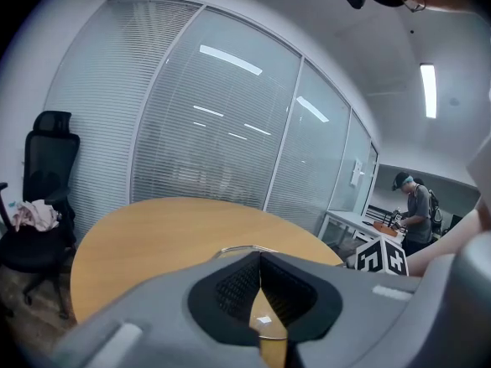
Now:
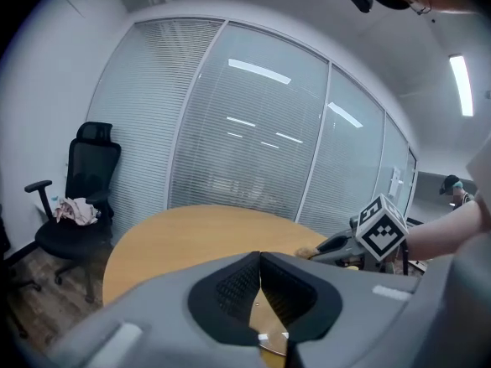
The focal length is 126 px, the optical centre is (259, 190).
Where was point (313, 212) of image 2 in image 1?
[280, 201]
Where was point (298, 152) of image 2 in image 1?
[265, 144]
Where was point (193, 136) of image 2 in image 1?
[157, 124]
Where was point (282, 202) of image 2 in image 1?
[249, 192]
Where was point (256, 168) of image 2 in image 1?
[223, 158]
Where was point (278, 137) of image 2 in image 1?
[245, 128]
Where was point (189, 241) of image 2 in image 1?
[156, 235]
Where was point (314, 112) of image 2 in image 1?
[282, 104]
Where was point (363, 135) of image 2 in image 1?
[328, 129]
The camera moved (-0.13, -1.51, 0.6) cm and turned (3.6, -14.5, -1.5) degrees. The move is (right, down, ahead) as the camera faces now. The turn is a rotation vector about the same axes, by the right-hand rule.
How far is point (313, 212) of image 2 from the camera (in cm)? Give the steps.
Match in image 1: (280, 201)
Lens distortion: small
With the camera's turn undone = (280, 201) rotated by (-3.6, 14.5, 1.5) degrees = (315, 211)
Disparity in x = 315 - 313 = 2 px, too small to triangulate
Depth ~ 115.0 cm
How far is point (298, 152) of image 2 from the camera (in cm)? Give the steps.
Match in image 1: (265, 144)
Lens distortion: small
With the camera's turn undone = (265, 144) rotated by (-3.6, 14.5, 1.5) degrees = (299, 152)
Disparity in x = 299 - 298 = 1 px, too small to triangulate
Depth ~ 101.7 cm
